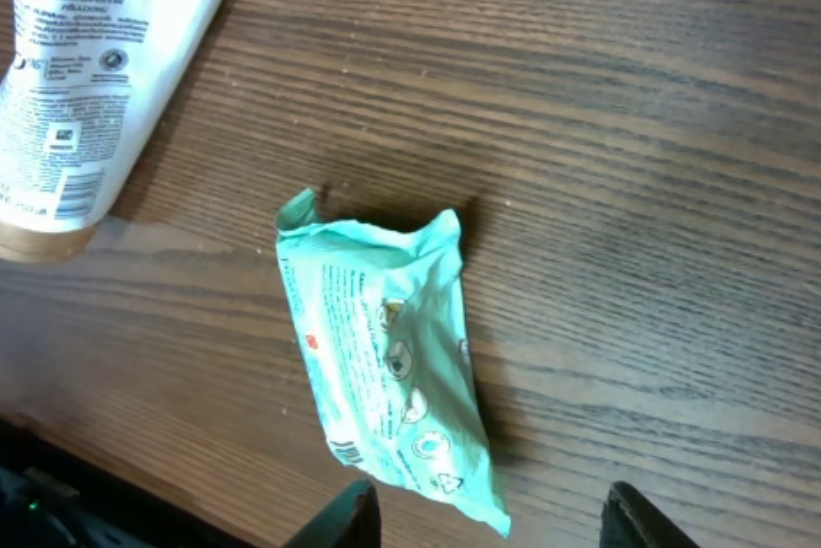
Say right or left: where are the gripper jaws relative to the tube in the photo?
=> Right
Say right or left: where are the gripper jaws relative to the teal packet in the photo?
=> Right
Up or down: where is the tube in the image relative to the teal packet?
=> Up
